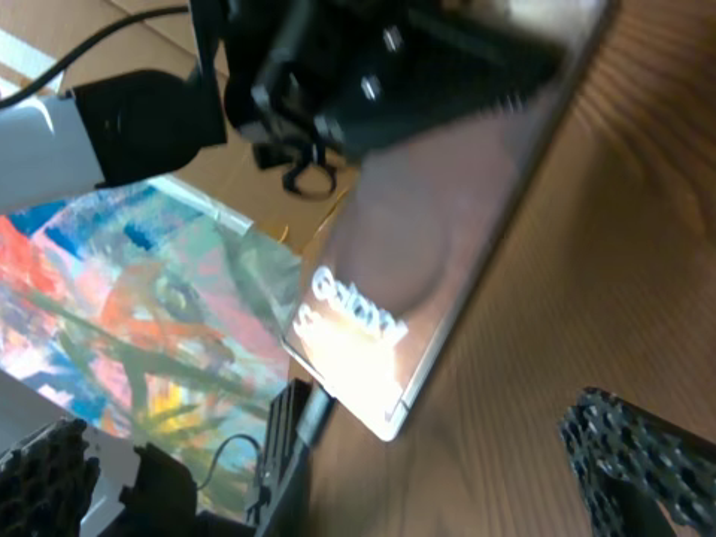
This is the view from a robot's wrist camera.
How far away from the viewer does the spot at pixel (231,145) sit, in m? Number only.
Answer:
0.785
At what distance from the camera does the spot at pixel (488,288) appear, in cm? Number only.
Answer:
38.3
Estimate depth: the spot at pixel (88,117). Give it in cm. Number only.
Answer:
23.7
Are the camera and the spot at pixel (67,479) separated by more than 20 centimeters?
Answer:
nope
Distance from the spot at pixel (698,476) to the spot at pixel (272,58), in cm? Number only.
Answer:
19.3
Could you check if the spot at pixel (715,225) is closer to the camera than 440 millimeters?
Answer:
yep
